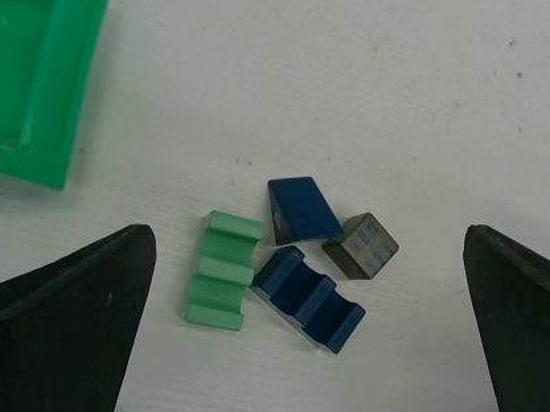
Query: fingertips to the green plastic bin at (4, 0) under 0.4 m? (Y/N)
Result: Y
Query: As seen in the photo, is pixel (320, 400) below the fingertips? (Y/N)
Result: Y
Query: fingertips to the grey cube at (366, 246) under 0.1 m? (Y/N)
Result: N
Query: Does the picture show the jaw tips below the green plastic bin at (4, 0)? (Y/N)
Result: Y
